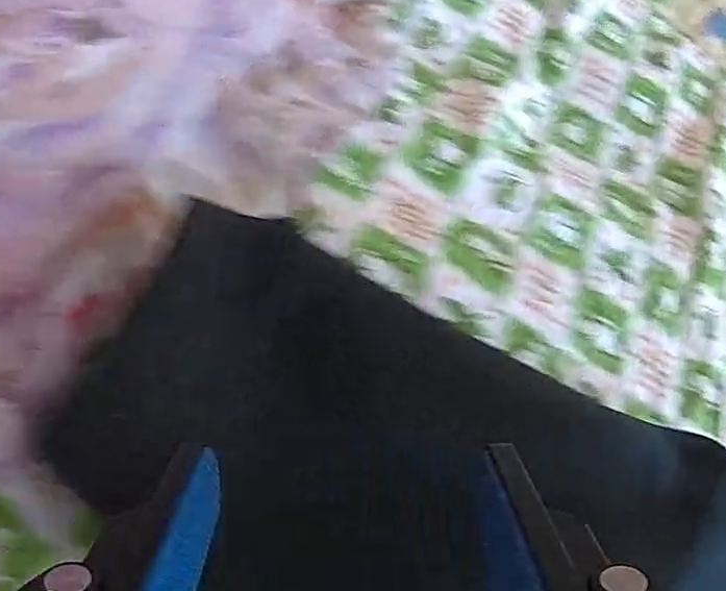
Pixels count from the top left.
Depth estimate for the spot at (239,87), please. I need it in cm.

27.8

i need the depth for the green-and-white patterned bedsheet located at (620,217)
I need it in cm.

36.8

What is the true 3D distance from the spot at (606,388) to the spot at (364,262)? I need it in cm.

14.1

